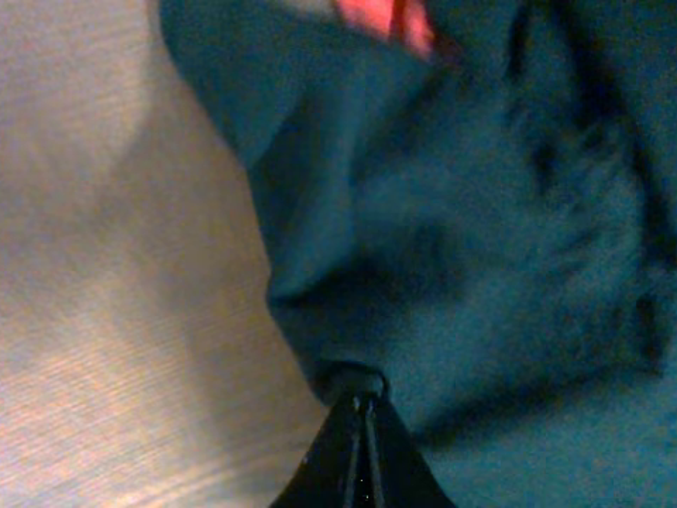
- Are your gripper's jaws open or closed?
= My gripper's jaws look closed.
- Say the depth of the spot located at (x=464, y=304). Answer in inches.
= 7.4
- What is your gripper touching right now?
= Dark teal fabric
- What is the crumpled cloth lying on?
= The crumpled cloth is lying on a light brown surface that looks like wood.
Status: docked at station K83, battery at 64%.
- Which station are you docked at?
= Station K83
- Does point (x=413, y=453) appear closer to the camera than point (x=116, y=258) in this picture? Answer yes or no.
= Yes.
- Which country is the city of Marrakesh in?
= Marrakesh is in Morocco.
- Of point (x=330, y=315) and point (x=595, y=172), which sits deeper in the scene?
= point (x=595, y=172)
